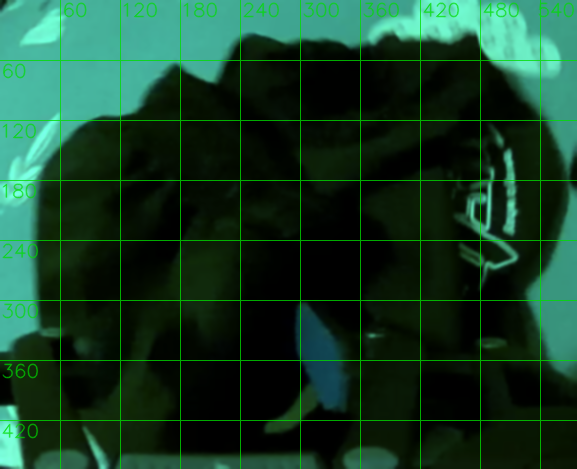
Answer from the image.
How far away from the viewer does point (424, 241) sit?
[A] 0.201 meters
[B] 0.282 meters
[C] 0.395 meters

[A]

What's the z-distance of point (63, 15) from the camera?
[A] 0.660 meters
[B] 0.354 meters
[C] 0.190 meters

[A]

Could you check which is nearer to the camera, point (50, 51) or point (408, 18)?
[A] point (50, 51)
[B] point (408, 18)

[B]

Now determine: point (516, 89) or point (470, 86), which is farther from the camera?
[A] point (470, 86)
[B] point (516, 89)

[B]

